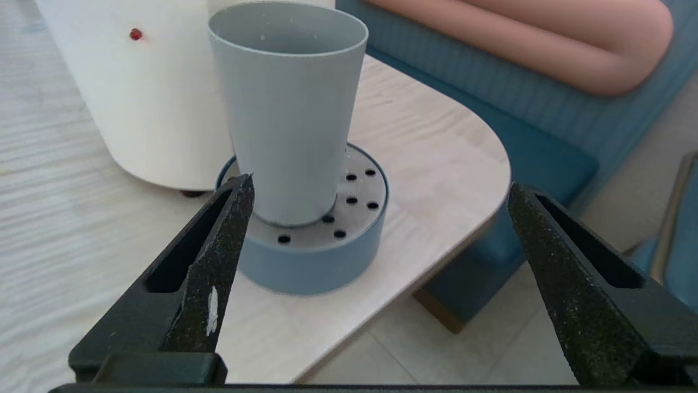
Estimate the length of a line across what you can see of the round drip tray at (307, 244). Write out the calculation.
Real size ~ 11.2 cm
Opposite edges: (256, 283), (388, 184)
Apparent size = sqrt((388 - 256)**2 + (283 - 184)**2) = 165 px
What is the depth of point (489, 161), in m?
0.37
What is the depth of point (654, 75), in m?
0.76
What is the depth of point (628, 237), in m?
0.97
